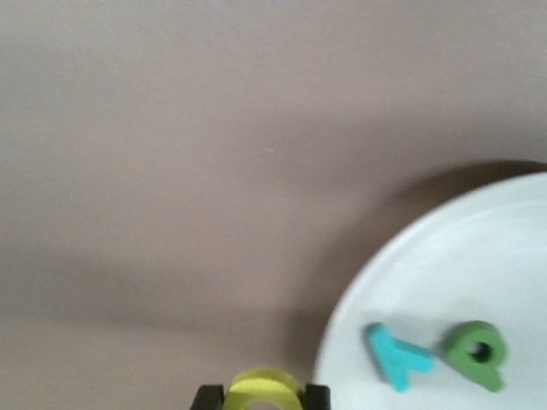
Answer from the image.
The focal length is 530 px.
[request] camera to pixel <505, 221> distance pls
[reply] 214 mm.
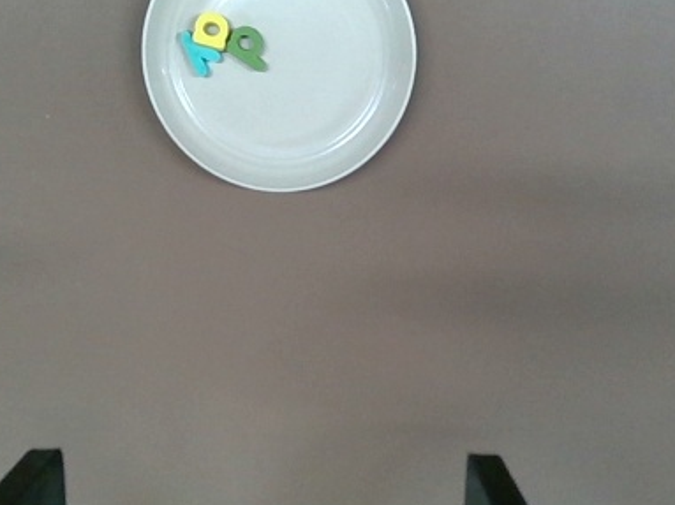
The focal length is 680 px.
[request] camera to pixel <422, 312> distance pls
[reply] 590 mm.
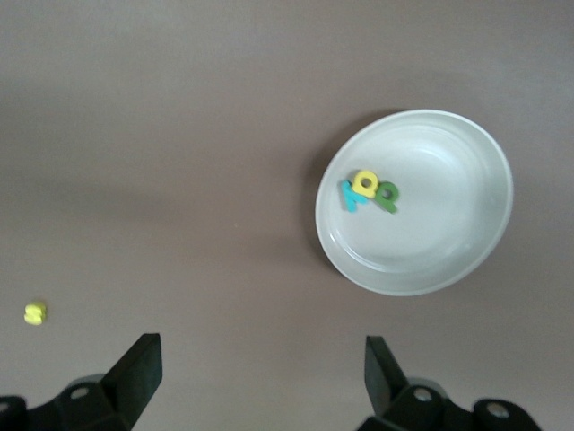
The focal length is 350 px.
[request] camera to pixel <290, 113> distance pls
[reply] 340 mm.
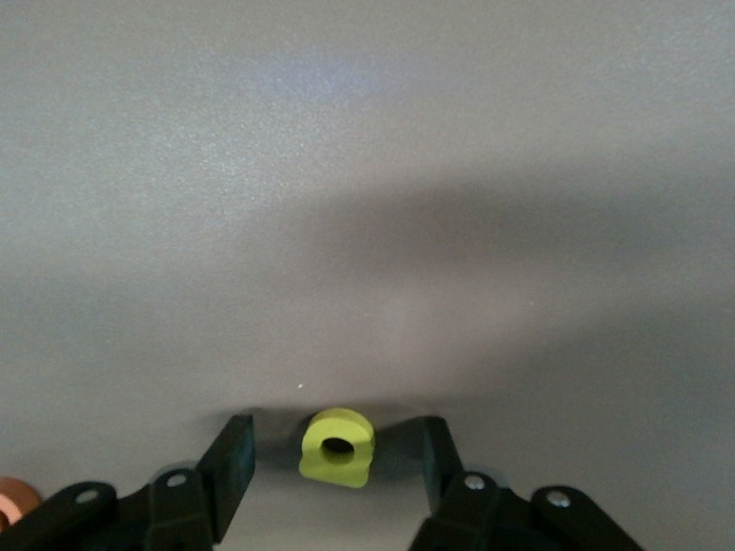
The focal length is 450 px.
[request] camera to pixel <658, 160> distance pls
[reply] 131 mm.
